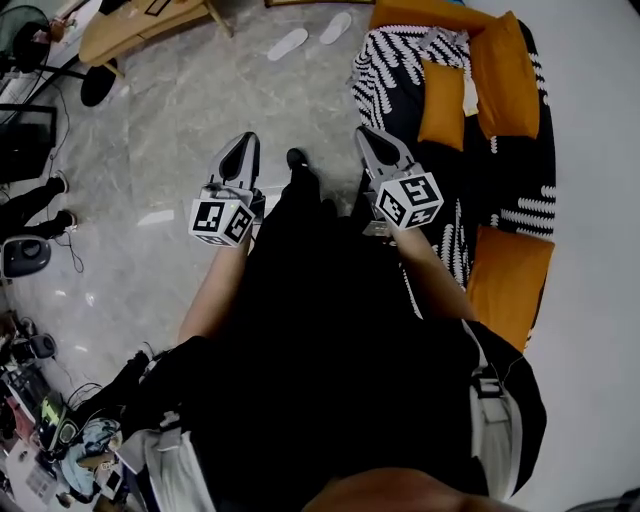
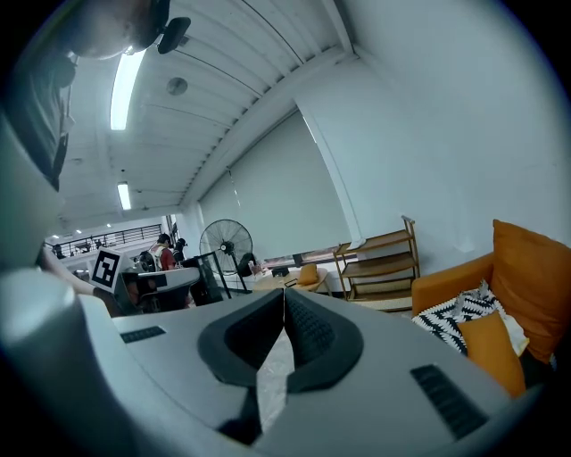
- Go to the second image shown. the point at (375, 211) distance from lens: 1.16 meters
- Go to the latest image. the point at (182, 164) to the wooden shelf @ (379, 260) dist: 3.59 meters
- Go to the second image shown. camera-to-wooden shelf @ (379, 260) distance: 1.14 meters
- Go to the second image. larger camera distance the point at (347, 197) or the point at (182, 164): the point at (182, 164)
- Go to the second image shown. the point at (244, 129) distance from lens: 1.79 meters
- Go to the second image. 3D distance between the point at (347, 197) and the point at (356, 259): 0.67 meters
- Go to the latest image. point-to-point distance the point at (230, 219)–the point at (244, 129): 1.70 meters
